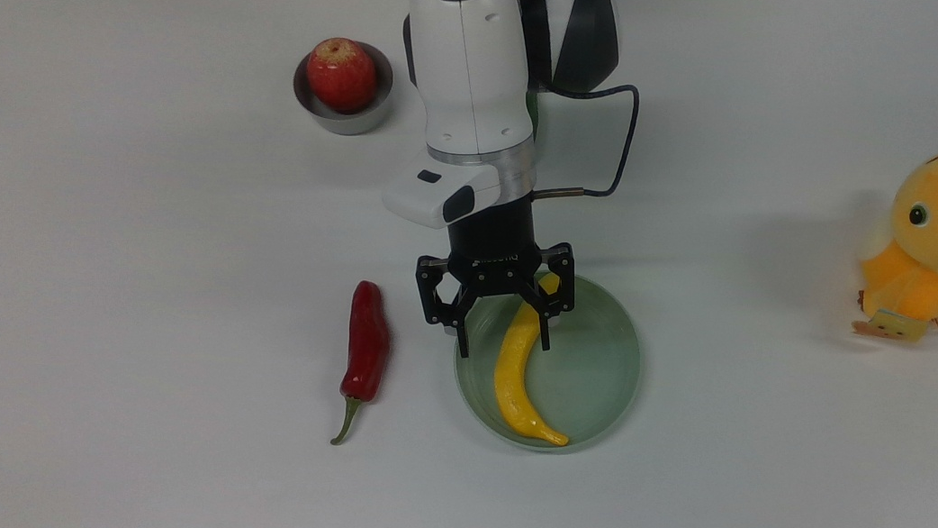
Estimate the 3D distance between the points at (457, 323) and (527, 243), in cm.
10.8
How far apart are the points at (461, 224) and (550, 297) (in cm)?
12.8
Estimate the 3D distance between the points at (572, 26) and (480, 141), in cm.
13.1
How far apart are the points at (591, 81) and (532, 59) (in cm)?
5.8
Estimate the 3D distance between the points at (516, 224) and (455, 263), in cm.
7.3
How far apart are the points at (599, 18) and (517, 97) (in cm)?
10.7
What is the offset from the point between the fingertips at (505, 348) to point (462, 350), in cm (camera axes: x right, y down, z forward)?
-4.0, 0.1, -1.6
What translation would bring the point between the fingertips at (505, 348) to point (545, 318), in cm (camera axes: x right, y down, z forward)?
3.9, -3.1, -3.0
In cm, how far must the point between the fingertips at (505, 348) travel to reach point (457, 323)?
6.0
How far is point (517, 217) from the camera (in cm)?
66.6
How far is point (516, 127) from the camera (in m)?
0.62
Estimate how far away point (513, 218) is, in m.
0.67
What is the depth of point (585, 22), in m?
0.66
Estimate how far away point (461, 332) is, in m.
0.74
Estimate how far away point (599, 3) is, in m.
0.66
